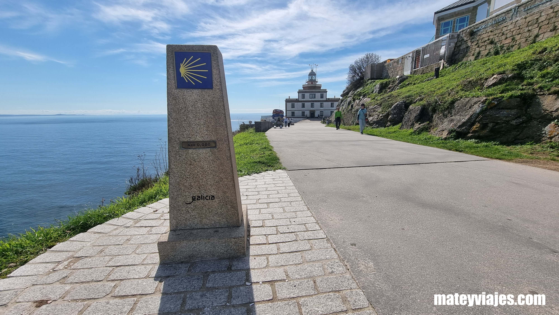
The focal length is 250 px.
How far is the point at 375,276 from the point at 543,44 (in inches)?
593

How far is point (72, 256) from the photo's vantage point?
2693mm

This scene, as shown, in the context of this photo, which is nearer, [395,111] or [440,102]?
[440,102]

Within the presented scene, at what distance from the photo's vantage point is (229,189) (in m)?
2.70

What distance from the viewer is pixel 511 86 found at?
8.89 metres

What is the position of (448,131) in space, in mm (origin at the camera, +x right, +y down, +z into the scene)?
(6867, -1045, 10031)

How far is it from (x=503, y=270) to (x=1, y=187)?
16991 mm

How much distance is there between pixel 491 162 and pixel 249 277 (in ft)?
24.9

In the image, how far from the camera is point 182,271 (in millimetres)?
2420

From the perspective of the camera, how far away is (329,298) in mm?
2033

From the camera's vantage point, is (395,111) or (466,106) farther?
(395,111)

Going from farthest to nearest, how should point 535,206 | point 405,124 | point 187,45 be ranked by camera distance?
point 405,124 → point 535,206 → point 187,45

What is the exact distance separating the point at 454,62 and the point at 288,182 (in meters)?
20.2

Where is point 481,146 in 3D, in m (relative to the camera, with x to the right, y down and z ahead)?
(6.92, -0.39, 8.48)

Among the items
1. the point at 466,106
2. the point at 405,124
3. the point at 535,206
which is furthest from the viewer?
the point at 405,124

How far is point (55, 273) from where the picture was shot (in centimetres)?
239

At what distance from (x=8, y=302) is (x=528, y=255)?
483 cm

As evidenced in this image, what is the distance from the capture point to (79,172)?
13.5 m

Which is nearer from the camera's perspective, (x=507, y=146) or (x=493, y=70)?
(x=507, y=146)

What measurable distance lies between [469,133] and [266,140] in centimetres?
842

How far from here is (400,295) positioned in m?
2.06

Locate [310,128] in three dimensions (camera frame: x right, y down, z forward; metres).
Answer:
(3.08, -2.91, 24.48)

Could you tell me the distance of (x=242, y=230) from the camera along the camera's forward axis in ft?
8.86
